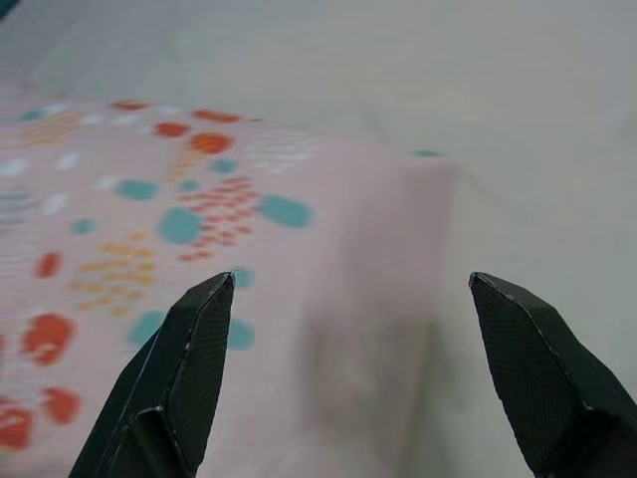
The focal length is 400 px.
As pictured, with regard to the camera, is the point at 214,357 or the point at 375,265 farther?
the point at 375,265

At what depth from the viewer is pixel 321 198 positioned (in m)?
0.28

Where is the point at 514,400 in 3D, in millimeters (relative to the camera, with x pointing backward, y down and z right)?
(-87, 36, 43)

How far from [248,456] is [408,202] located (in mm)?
204

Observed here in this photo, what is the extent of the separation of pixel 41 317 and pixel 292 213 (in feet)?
0.57

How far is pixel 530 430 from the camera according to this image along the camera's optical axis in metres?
0.08

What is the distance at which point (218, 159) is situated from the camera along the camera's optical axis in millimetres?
305

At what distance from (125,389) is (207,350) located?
0.02m

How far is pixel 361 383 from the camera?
25.2cm

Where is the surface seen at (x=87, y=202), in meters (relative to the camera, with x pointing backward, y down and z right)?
(-0.289, -0.022, -0.166)

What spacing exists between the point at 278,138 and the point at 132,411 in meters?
0.28

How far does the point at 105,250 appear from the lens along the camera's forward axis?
0.27 metres

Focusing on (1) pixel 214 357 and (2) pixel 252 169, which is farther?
(2) pixel 252 169

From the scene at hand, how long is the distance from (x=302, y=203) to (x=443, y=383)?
16.7 centimetres

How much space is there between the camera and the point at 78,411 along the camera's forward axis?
232 millimetres

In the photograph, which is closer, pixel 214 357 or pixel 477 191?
pixel 214 357

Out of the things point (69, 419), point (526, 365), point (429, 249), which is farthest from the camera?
point (429, 249)

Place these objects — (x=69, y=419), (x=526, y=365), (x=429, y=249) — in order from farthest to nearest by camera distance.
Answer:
1. (x=429, y=249)
2. (x=69, y=419)
3. (x=526, y=365)

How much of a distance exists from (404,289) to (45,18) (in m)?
1.01

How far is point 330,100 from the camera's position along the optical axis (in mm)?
502

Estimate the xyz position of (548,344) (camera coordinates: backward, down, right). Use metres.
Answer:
(-0.076, 0.021, 0.044)

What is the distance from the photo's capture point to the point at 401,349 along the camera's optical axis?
0.28 meters

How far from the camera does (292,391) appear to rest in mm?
226
